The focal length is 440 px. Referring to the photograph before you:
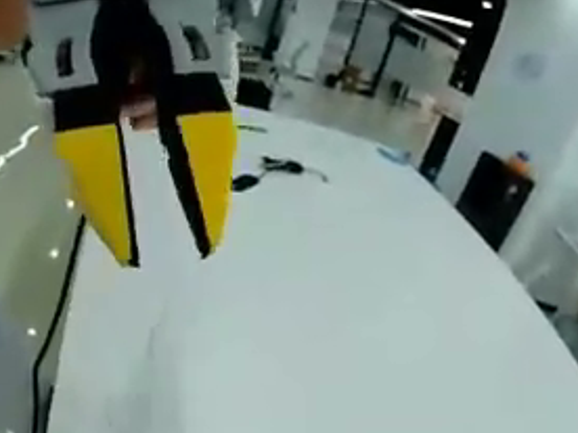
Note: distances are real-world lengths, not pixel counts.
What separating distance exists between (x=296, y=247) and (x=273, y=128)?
82.2 cm

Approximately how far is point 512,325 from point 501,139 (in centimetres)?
237.4

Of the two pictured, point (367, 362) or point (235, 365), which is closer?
point (235, 365)

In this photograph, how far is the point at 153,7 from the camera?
0.17m

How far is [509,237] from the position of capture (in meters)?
2.71

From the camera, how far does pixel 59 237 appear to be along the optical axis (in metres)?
2.33

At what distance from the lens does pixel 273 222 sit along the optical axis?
0.92 meters

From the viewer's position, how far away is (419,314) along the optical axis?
825 mm

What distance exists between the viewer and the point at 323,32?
6.20 m

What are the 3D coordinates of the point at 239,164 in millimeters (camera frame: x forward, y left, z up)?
(1156, 124, 138)

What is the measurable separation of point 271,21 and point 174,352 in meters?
6.49

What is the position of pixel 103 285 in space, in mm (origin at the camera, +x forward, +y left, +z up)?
(581, 261, -93)

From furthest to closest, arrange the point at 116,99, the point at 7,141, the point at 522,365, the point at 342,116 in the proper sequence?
the point at 342,116, the point at 7,141, the point at 522,365, the point at 116,99

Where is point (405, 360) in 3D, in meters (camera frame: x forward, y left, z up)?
(0.682, -0.198, -0.223)

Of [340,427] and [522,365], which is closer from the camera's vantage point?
[340,427]

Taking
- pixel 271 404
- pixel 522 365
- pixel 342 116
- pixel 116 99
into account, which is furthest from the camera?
pixel 342 116

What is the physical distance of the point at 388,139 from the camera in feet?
18.01

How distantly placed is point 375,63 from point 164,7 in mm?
6682

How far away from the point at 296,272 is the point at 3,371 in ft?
1.74

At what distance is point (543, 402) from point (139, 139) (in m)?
1.13

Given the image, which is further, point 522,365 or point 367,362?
point 522,365

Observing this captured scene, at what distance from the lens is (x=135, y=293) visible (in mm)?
588

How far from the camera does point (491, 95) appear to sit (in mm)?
3084
